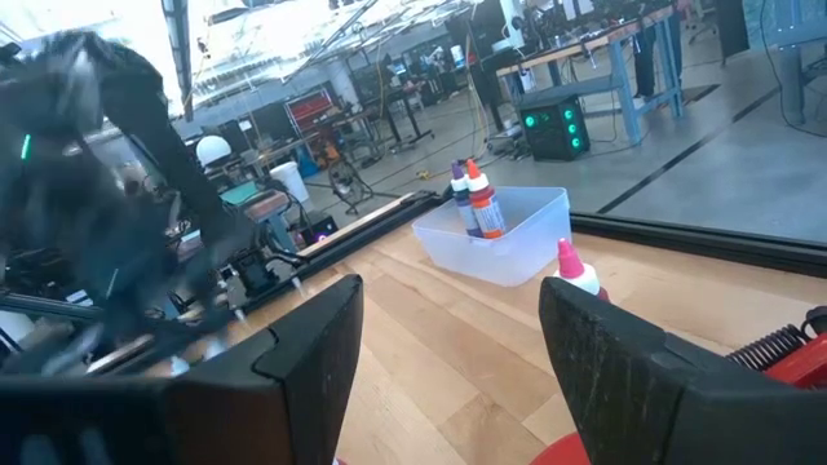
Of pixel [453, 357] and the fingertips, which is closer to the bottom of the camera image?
Pixel [453, 357].
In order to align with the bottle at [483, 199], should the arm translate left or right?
Right.
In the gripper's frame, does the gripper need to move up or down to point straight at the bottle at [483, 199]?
Down.
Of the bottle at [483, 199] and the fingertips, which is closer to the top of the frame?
The bottle at [483, 199].
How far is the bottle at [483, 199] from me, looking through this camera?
47.5 centimetres.
